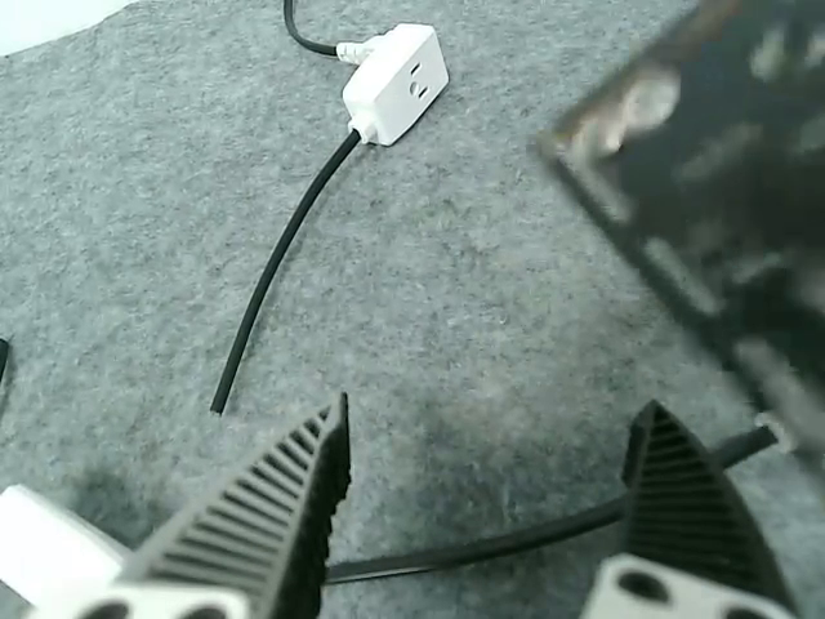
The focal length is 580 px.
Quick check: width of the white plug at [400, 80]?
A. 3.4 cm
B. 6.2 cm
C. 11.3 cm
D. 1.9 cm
A

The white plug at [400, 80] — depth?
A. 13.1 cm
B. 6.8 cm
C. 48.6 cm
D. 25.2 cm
D

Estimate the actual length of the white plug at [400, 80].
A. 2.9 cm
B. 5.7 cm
B

